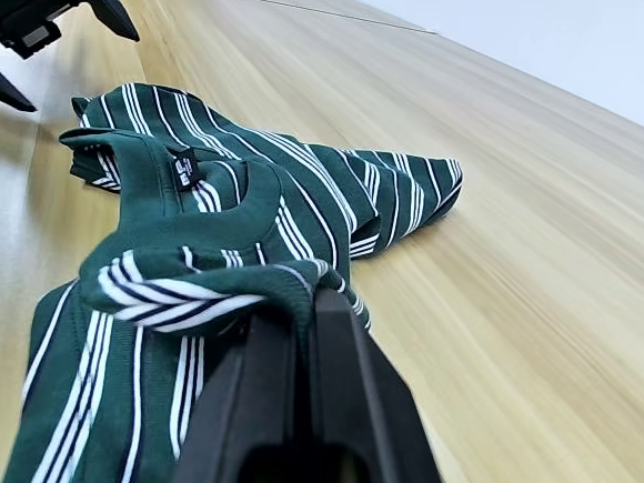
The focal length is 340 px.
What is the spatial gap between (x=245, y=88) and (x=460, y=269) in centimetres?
28.3

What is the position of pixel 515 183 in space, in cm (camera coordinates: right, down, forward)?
(18.0, -5.3, 31.9)

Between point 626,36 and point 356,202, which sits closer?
point 356,202

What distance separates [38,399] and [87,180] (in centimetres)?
14.4

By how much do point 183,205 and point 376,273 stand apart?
11.1 cm

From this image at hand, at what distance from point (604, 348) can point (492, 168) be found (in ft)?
0.65

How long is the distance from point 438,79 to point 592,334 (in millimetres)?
442

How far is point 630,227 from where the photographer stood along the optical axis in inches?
11.59

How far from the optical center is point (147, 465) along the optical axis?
8.6 centimetres

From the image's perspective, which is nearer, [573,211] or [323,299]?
[323,299]

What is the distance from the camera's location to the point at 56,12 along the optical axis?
0.25 m

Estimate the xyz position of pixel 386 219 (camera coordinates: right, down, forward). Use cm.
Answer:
(3.8, -1.3, 19.9)

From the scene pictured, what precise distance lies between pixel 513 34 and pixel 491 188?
21.38 inches

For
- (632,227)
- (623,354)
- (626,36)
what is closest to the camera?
(623,354)

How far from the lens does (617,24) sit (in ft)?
1.75

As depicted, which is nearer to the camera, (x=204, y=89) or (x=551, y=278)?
(x=551, y=278)

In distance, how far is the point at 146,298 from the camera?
8.1 cm

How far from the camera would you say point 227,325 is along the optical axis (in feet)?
0.27

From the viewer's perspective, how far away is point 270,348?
6.5 centimetres

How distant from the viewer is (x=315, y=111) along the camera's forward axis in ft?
1.15

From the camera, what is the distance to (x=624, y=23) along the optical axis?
52.6 cm

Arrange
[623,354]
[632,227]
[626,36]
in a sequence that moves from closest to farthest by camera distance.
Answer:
1. [623,354]
2. [632,227]
3. [626,36]

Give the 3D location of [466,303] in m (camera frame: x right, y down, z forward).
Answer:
(0.083, 0.036, 0.193)
